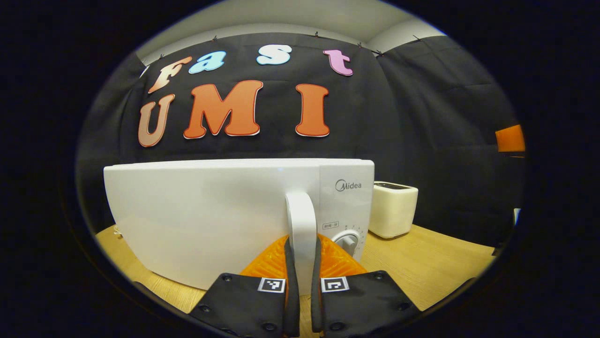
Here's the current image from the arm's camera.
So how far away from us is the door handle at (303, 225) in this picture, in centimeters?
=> 11.3cm
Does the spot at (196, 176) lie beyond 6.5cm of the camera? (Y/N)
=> Y
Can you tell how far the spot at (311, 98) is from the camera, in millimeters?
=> 635mm
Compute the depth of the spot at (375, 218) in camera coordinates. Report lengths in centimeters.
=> 37.1cm
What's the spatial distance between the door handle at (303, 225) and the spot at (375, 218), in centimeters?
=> 35.0cm
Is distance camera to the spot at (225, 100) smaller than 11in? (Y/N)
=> N
